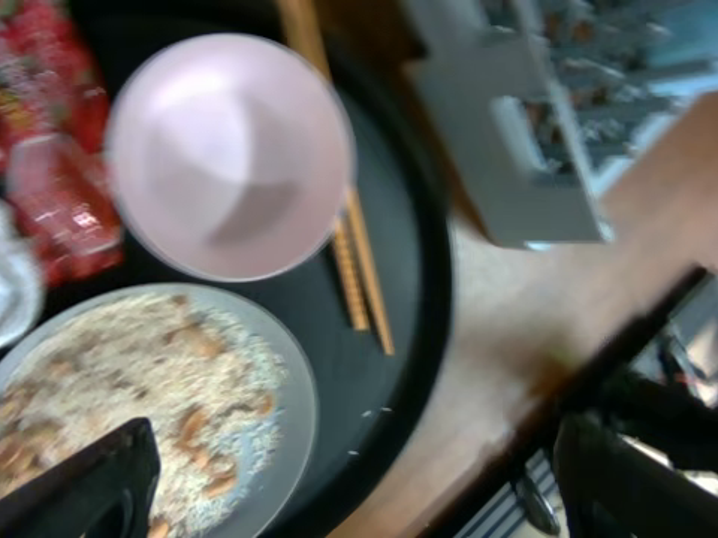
**Need the farther of point (252,250) and point (30,78) from the camera. Answer in a sentence.**
Point (252,250), it's more distant.

**how about point (235,335), is it farther than 39 centimetres from the camera
Answer yes or no.**
no

**depth from camera for point (684,447)
Answer in a sentence.**
It's 39.9 centimetres away.

**I want to know how far point (675,480) is from the camera. Tell me briefly.**
6.7 centimetres, roughly.

**How far from the camera would you say point (433,214) is? Tell me briefly.**
34.8 centimetres from the camera.

**Let me know whether point (237,115) is farther from the camera than 70 centimetres. Answer yes or no.**
no

